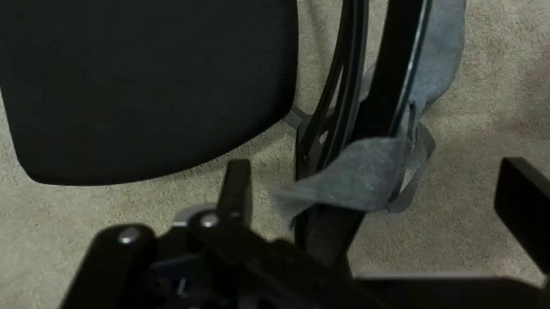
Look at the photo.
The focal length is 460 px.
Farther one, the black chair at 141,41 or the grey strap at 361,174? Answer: The black chair
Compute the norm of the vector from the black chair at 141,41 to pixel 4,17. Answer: Roughly 7.9 inches
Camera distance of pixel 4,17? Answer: Roughly 24.6 inches
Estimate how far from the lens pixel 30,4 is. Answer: Roughly 24.1 inches
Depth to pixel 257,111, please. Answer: Roughly 23.1 inches
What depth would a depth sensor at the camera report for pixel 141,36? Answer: Roughly 23.1 inches
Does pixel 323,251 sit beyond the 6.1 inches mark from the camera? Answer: Yes
